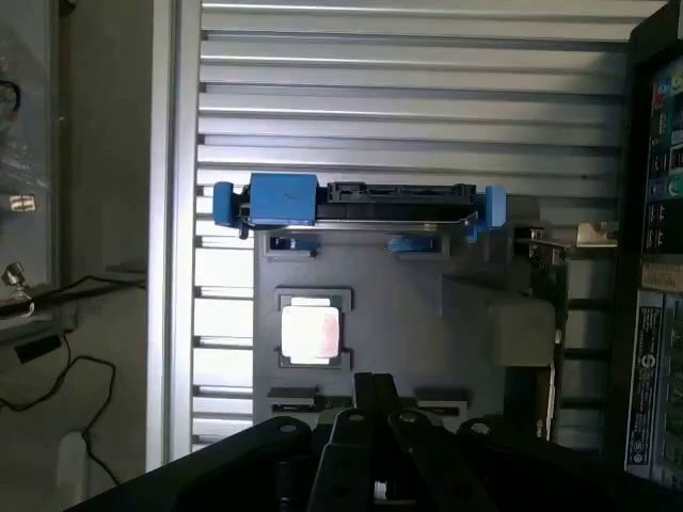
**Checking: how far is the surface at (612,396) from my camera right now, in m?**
I'd estimate 0.311 meters.

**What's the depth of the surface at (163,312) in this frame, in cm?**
It's roughly 33.0 centimeters from the lens.

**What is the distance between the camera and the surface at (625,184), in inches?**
11.9 inches or so.

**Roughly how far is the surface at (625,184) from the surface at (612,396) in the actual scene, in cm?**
15.8 centimeters or so.

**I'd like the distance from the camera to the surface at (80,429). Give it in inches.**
Its depth is about 47.1 inches.

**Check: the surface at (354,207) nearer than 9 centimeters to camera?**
no

